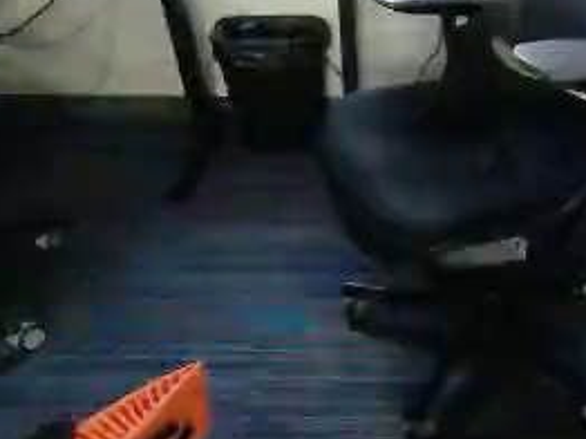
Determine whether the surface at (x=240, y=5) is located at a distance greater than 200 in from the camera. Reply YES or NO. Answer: NO.
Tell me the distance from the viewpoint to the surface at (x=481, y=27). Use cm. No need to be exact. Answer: 103 cm.
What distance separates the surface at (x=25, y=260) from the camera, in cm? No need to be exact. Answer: 163 cm.
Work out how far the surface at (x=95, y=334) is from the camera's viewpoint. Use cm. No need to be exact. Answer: 137 cm.
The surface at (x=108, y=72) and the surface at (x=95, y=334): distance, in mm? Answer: 1220 mm.
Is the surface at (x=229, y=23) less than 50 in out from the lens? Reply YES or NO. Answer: NO.
